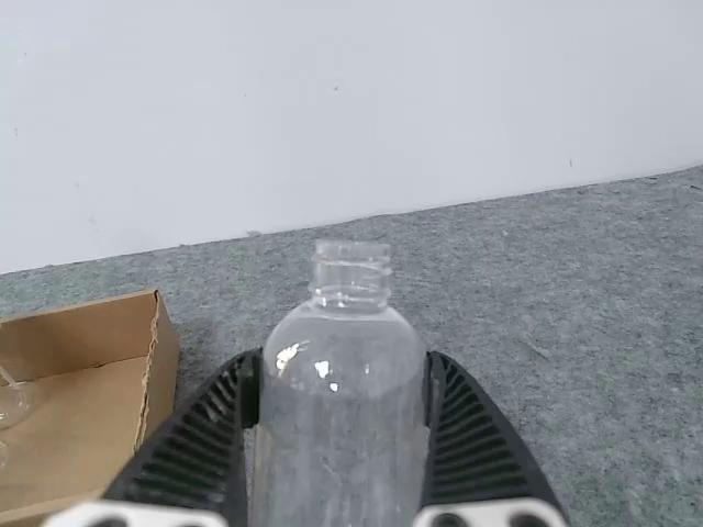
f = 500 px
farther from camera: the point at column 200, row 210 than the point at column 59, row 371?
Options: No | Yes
Yes
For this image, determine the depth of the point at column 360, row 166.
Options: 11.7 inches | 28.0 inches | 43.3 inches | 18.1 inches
18.1 inches
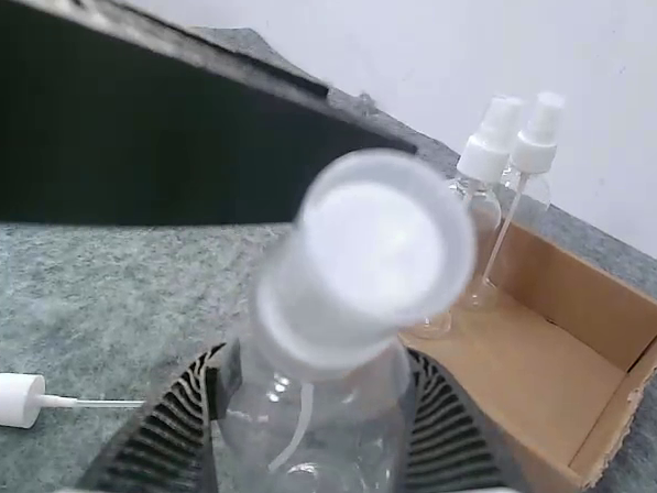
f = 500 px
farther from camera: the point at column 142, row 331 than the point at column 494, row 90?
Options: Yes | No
No
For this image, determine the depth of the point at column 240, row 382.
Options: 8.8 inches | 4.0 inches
4.0 inches
